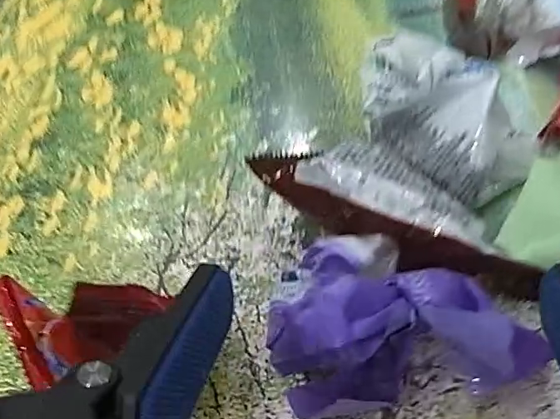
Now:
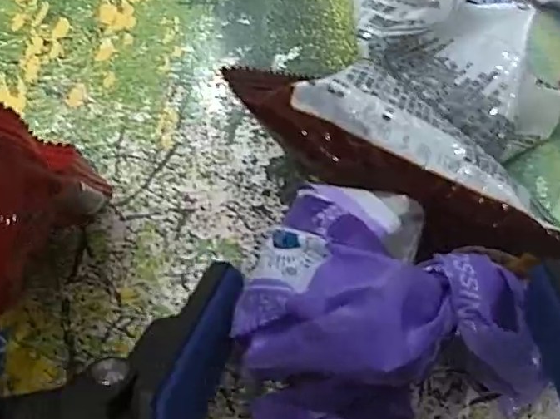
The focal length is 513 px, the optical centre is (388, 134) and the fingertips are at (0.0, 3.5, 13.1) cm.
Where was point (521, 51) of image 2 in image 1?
[484, 113]
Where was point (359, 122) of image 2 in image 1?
[342, 187]
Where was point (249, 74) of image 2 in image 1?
[264, 160]
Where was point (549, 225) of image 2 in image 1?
[491, 251]
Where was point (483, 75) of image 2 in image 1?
[457, 136]
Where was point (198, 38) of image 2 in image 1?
[239, 128]
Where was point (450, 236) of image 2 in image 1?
[417, 262]
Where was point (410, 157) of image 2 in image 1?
[379, 209]
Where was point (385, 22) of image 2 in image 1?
[383, 101]
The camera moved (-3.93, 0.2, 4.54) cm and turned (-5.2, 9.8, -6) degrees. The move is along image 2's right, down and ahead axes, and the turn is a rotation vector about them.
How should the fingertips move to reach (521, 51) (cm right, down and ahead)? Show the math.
In image 1: (484, 113)
Lens distortion: small
Corrected for the turn = (484, 113) rotated by (5.2, -9.8, 6) degrees = (400, 72)
Shift in x = 400 - 521 = -121 px
Pixels from centre = 400 - 388 = 12 px
Depth = (focal length × move right - pixels from centre × move ahead) / shift = (513 × (-3.93) - 12 × 4.54) / (-121) = (-2016.09 - 54.48) / (-121) = -2070.57 / (-121) = 17.1 cm
Right of the camera ≈ 4.6 cm
Down from the camera ≈ -2.8 cm
From the fingertips = (right, down, depth) - fingertips = (4.6, -2.8, 17.1) - (0.0, 3.5, 13.1) = (4.6, -6.3, 4.0) cm
Between the fingers? no
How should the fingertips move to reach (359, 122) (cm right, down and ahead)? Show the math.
In image 1: (342, 187)
Lens distortion: small
Corrected for the turn = (342, 187) rotated by (5.2, -9.8, 6) degrees = (249, 131)
Shift in x = 249 - 359 = -110 px
Pixels from centre = 249 - 388 = -139 px
Depth = (focal length × move right - pixels from centre × move ahead) / shift = (513 × (-3.93) - (-139) × 4.54) / (-110) = (-2016.09 - (-631.06)) / (-110) = -1385.03 / (-110) = 12.6 cm
Right of the camera = (x - centre x) × depth / focal length = (359 - 388) × 12.6 / 513 = -0.7 cm
Down from the camera = (y - centre y) × depth / focal length = (122 - 134) × 12.6 / 513 = -0.3 cm
From the fingertips = (right, down, depth) - fingertips = (-0.7, -0.3, 12.6) - (0.0, 3.5, 13.1) = (-0.7, -3.8, -0.5) cm
Between the fingers? no
